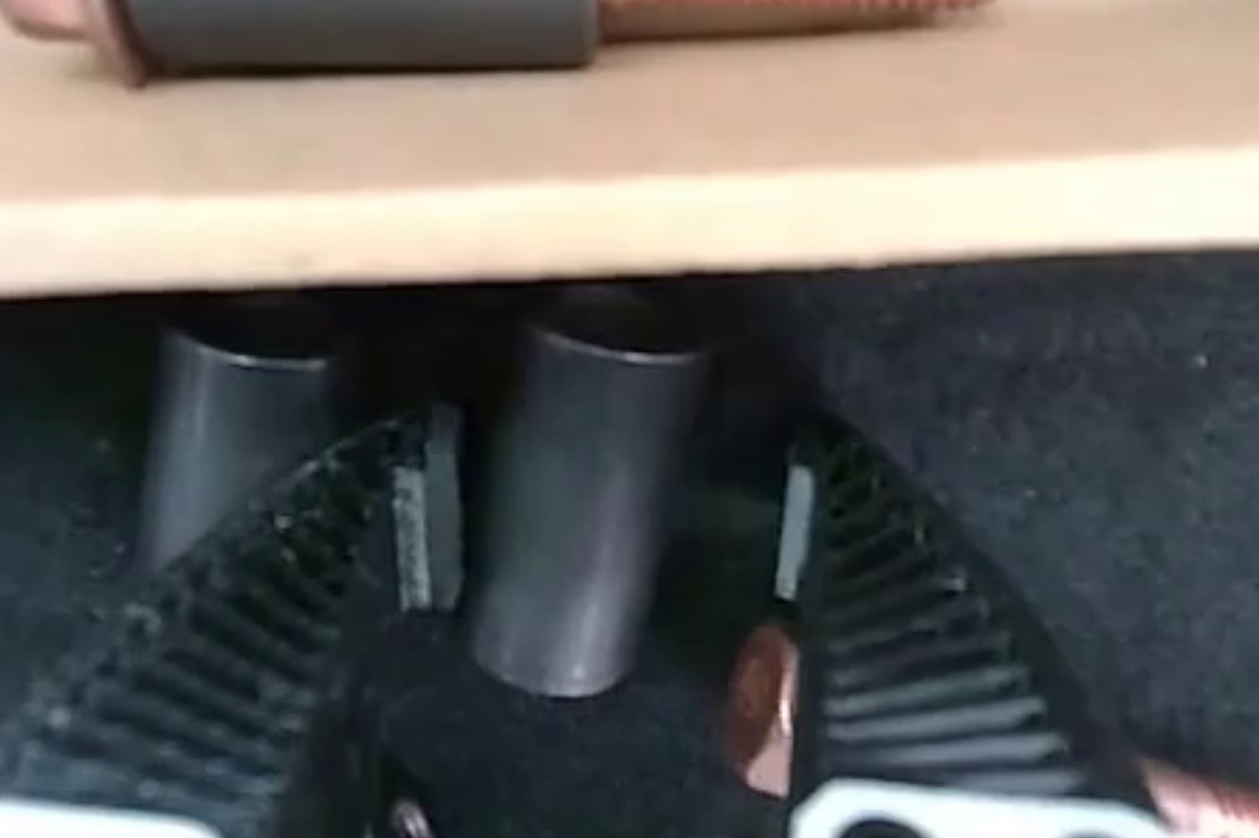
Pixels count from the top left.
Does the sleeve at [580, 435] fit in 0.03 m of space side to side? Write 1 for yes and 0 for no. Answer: 1
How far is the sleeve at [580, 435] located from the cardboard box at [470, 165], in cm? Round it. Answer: 4 cm.
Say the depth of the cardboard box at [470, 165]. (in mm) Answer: 82 mm.
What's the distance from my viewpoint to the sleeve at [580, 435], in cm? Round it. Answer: 12 cm.
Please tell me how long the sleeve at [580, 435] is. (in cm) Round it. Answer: 4 cm.
